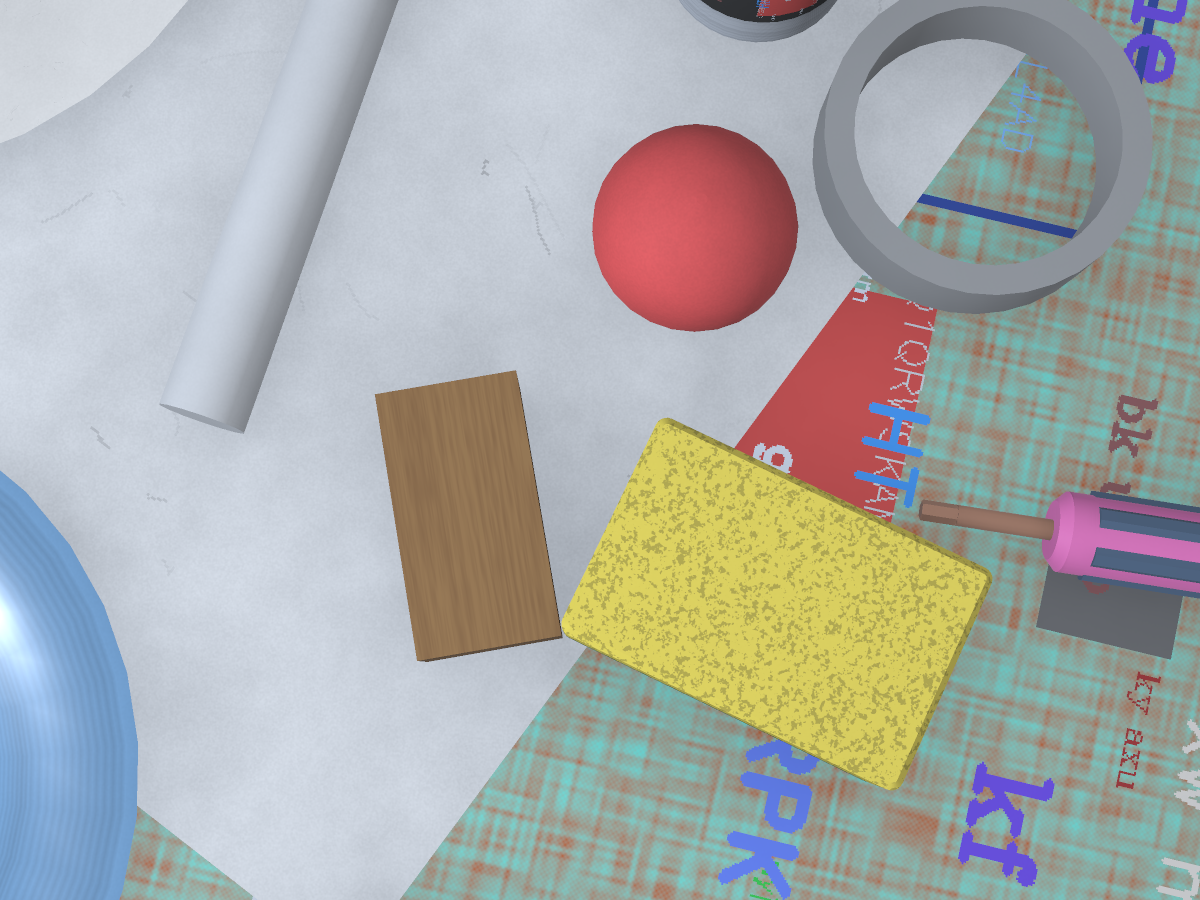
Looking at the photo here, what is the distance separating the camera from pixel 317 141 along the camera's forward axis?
0.457 metres

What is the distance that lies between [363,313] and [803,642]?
0.160m

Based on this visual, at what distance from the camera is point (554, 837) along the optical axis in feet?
1.490

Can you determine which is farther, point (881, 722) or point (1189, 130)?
point (1189, 130)

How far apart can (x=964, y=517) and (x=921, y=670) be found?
0.051 metres

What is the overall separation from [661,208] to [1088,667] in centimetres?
18.0

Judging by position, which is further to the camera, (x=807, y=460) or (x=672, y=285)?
(x=807, y=460)

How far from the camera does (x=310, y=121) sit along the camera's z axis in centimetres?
45.6

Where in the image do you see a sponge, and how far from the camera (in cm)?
(777, 604), 42.7 cm

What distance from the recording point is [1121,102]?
0.460 m

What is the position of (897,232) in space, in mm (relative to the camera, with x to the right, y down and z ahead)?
(83, -61, 454)

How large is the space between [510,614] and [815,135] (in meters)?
0.168

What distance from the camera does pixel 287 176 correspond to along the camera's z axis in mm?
453

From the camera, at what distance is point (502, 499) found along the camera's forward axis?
1.435 feet

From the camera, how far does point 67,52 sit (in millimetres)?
471

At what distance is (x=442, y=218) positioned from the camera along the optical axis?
1.568 feet

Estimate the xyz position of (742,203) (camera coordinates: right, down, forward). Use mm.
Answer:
(37, -64, 423)

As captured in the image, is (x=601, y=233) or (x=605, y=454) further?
(x=605, y=454)
